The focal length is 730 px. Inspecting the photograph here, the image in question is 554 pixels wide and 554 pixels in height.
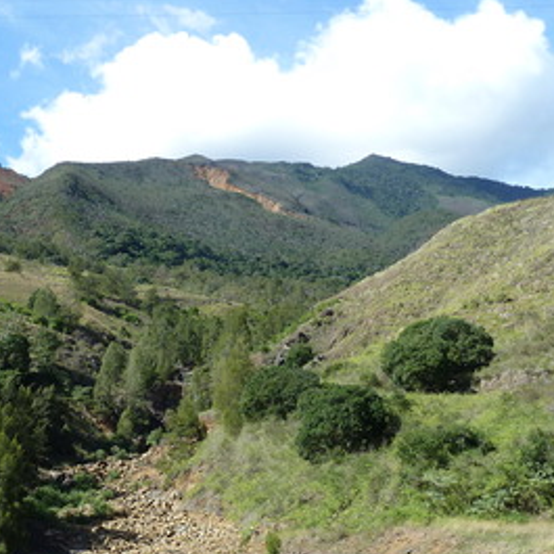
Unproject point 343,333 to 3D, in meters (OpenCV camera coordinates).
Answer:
(4.15, 3.71, 47.91)

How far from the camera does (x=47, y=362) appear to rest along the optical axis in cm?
4799

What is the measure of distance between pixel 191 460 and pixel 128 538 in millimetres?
9099

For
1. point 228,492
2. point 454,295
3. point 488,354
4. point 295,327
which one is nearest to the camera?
point 228,492

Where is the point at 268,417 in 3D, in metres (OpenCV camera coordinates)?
(-0.36, 6.09, 31.63)

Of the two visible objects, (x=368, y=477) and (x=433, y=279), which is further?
(x=433, y=279)

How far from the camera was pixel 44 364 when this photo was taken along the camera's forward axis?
47.4m

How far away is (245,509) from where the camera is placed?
25483 mm

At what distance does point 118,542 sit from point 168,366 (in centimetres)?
3352

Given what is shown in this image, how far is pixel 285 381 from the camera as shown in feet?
107

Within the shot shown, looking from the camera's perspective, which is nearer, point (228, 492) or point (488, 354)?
point (228, 492)

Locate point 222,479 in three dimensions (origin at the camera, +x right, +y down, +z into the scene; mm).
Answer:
(-2159, 8218, 28972)

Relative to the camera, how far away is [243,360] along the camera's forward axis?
38.0m

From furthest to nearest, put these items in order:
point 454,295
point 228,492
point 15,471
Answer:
point 454,295
point 228,492
point 15,471

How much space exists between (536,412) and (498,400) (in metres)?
2.55

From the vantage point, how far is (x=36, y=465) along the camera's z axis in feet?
112

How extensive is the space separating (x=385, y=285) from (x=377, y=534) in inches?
1479

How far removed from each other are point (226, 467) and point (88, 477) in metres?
7.75

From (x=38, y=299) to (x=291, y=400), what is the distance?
42.7 meters

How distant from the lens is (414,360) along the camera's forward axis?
33.5 metres

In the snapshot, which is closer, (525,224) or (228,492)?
(228,492)

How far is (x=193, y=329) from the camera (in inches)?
2790

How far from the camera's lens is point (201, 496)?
1118 inches
